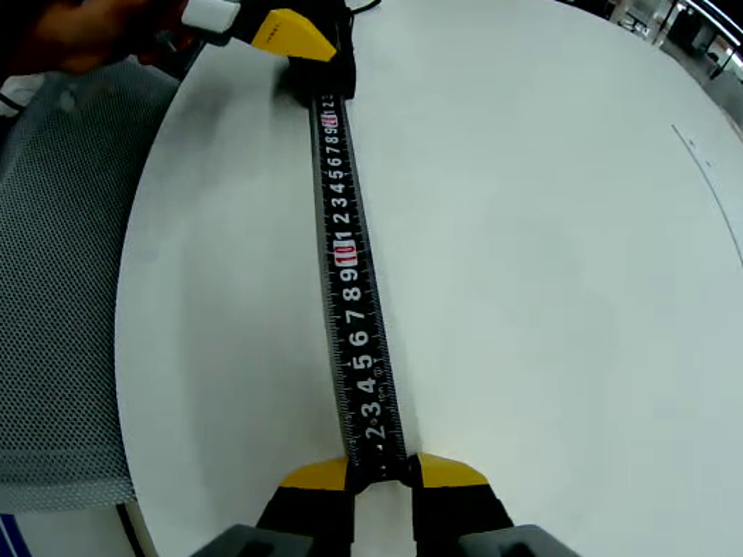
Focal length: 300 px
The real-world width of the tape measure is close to 0.023 meters.
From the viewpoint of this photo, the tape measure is 0.122 meters away.
